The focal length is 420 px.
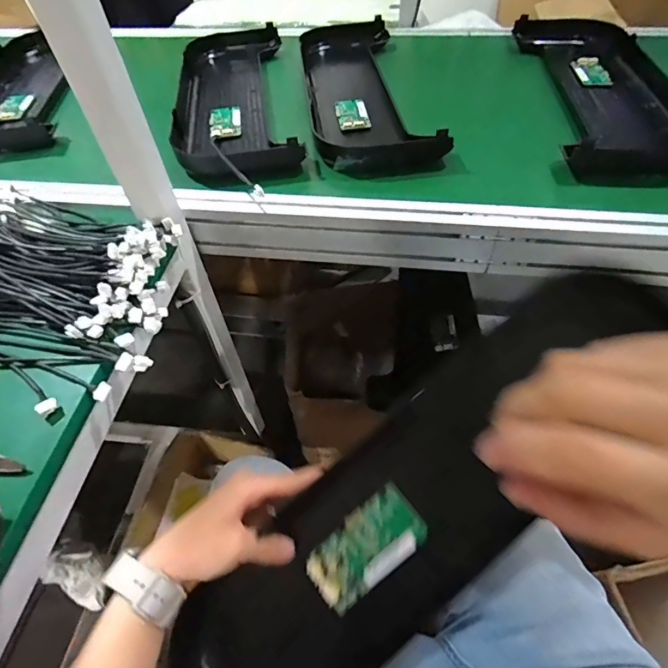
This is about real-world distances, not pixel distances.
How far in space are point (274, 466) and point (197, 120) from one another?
56.3cm

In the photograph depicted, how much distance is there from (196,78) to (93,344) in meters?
0.63

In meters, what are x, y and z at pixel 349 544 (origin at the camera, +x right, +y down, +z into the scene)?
(0.013, 0.174, 0.361)

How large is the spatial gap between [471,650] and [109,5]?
63.23 inches

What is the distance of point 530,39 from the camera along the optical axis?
77.4cm

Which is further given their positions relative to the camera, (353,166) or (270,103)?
(270,103)

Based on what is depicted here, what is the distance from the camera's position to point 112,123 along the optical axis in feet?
1.37

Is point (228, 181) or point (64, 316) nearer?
point (64, 316)

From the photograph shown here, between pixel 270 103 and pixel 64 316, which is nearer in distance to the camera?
pixel 64 316

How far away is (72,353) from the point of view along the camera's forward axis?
0.41 m

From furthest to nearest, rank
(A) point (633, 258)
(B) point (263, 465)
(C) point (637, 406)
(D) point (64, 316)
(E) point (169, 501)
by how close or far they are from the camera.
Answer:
(E) point (169, 501) → (B) point (263, 465) → (A) point (633, 258) → (D) point (64, 316) → (C) point (637, 406)

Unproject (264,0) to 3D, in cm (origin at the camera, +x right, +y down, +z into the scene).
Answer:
(-18.6, -89.7, 108.0)

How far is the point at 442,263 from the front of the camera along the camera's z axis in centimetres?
55.7

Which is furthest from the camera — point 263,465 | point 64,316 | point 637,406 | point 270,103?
point 270,103

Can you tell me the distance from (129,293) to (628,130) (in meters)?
0.74

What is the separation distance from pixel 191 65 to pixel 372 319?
2.178ft

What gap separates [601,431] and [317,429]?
809mm

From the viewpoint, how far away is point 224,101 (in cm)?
72.7

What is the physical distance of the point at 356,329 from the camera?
3.575 ft

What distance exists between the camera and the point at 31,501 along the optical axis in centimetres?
34.3

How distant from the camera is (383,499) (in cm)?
36.7

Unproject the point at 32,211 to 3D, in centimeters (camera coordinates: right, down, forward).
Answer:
(-39.7, -16.3, 55.4)

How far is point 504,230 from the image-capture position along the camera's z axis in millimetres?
504
